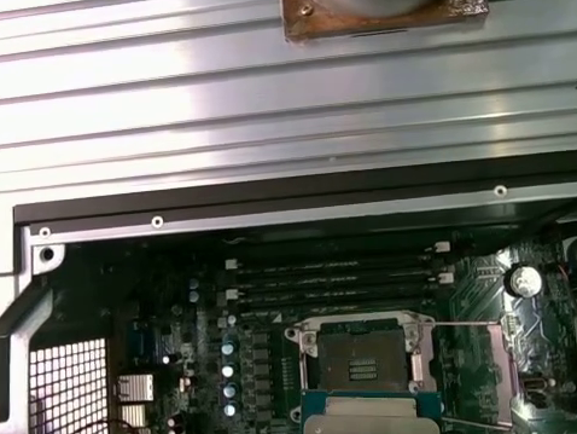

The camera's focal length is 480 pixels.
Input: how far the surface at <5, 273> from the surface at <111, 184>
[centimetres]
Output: 19 cm
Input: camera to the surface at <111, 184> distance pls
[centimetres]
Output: 39 cm
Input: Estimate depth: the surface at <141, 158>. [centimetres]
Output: 39 cm
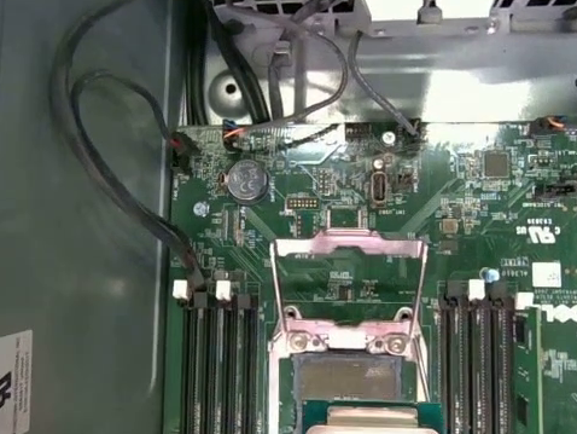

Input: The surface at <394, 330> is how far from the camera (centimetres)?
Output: 22 cm
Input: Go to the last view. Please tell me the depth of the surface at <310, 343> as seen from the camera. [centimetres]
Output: 23 cm
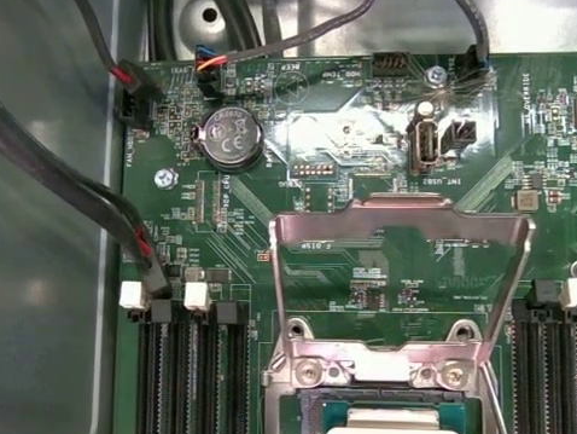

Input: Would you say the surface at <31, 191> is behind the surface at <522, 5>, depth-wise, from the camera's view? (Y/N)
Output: N
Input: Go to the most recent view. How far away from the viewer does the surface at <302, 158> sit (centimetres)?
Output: 17 cm
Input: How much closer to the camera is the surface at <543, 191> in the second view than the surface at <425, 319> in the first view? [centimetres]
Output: 10 cm
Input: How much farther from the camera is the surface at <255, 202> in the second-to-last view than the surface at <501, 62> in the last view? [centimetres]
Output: 8 cm
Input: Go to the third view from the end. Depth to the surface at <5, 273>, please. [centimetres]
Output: 21 cm
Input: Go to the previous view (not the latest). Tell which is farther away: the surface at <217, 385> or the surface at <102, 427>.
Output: the surface at <217, 385>
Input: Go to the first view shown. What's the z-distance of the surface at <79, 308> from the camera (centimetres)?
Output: 25 cm
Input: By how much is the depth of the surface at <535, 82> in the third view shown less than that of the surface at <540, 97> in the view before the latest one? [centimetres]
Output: 8 cm
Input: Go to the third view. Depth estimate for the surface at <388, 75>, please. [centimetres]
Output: 17 cm
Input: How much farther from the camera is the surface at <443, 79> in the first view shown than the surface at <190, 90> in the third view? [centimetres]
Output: 19 cm
